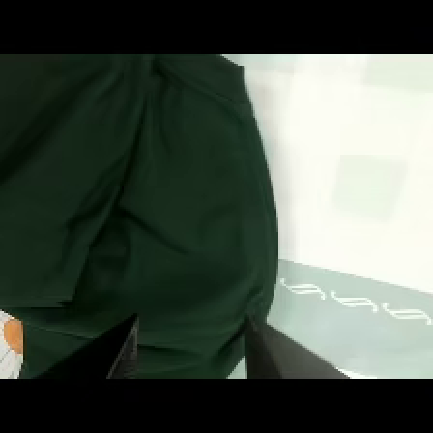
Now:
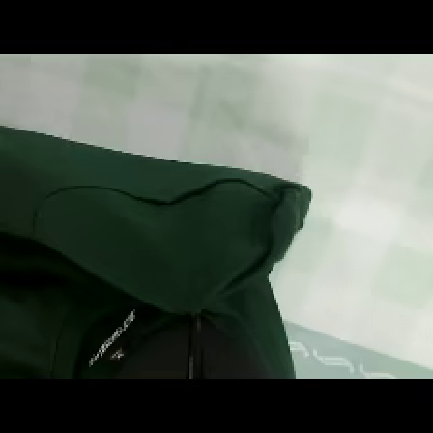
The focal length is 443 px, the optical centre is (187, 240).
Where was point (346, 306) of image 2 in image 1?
[307, 230]
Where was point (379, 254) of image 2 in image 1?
[333, 169]
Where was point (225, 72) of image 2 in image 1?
out of view
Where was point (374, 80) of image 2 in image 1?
out of view
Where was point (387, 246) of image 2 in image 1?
[340, 159]
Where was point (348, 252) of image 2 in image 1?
[300, 171]
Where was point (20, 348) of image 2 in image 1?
out of view
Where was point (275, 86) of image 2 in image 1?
out of view
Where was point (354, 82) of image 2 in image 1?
out of view
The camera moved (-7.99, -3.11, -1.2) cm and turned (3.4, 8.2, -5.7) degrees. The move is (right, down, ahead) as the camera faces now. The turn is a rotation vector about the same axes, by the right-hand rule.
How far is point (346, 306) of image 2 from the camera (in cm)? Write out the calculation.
Same point in image 1: (307, 230)
Lens distortion: small
With the camera's turn undone = (307, 230) rotated by (-3.4, -8.2, 5.7) degrees = (240, 265)
Disparity in x = 240 - 346 = -106 px
Pixels from centre = 240 - 187 = 53 px
Depth = (focal length * move right - pixels from centre * move ahead) / disparity = (443 * (-7.99) - 53 * (-1.2)) / (-106) = (-3539.57 - (-63.6)) / (-106) = -3475.97 / (-106) = 32.8 cm
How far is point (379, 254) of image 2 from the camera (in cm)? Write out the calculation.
Same point in image 1: (333, 169)
Lens distortion: small
With the camera's turn undone = (333, 169) rotated by (-3.4, -8.2, 5.7) degrees = (269, 209)
Disparity in x = 269 - 379 = -110 px
Pixels from centre = 269 - 187 = 82 px
Depth = (focal length * move right - pixels from centre * move ahead) / disparity = (443 * (-7.99) - 82 * (-1.2)) / (-110) = (-3539.57 - (-98.4)) / (-110) = -3441.17 / (-110) = 31.3 cm
